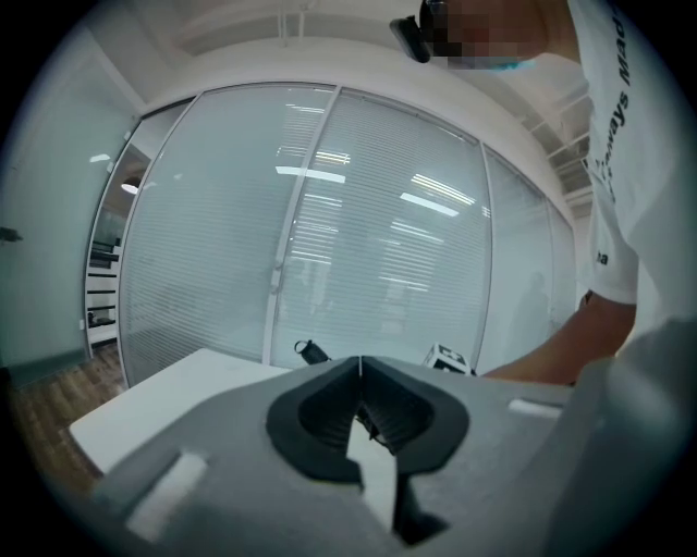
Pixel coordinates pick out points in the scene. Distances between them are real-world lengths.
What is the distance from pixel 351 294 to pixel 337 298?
63mm

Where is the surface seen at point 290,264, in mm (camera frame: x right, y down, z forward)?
(-252, -55, 652)

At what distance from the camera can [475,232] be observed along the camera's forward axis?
819mm

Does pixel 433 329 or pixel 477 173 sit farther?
pixel 477 173

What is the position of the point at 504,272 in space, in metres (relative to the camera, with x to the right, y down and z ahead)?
(1.017, -0.037, 0.857)

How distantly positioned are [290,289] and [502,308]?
1.268 metres

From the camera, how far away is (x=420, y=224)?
75.7 cm

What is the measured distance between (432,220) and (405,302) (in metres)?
0.449

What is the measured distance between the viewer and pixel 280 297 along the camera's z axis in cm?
64.0

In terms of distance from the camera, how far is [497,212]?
0.869 meters

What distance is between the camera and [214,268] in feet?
1.947

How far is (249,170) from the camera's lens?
2.071 ft

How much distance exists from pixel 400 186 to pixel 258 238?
0.713m

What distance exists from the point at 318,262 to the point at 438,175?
2.742ft

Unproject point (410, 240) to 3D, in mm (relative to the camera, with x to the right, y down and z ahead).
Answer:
(278, -177, 744)

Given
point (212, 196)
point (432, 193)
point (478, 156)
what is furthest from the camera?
point (478, 156)

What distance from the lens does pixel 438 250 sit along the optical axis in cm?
76.9

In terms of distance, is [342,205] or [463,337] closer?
[342,205]

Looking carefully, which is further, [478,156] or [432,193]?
[478,156]

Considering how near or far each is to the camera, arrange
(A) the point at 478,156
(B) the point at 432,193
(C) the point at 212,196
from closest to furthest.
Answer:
(C) the point at 212,196, (B) the point at 432,193, (A) the point at 478,156

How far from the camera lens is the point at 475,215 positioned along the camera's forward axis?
82.6 cm

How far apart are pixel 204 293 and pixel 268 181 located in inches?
22.93

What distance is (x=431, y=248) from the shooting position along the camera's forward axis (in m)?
0.763
